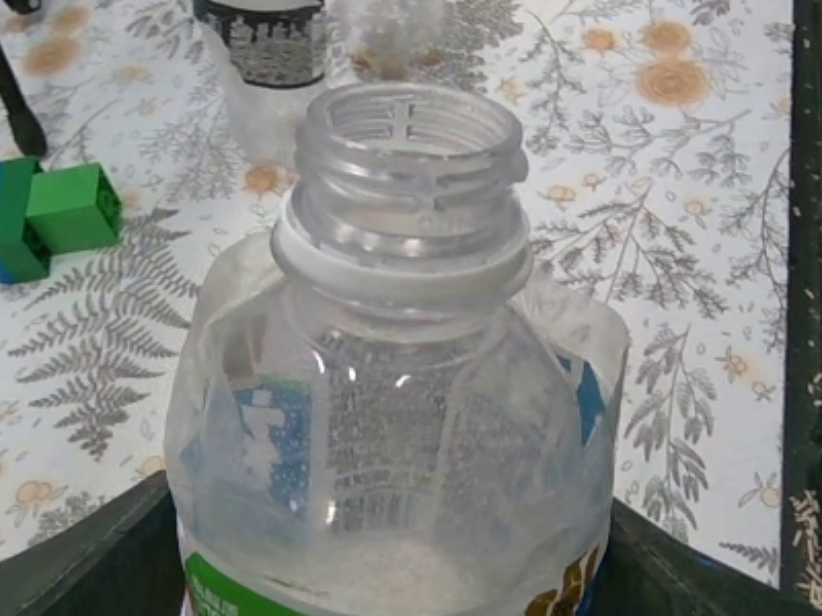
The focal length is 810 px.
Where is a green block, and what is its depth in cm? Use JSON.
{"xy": [75, 206], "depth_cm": 42.1}
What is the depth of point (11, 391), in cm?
40.3
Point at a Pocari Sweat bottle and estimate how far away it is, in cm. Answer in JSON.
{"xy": [389, 5], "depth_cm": 44.7}
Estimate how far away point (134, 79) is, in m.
0.521
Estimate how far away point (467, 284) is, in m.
0.093
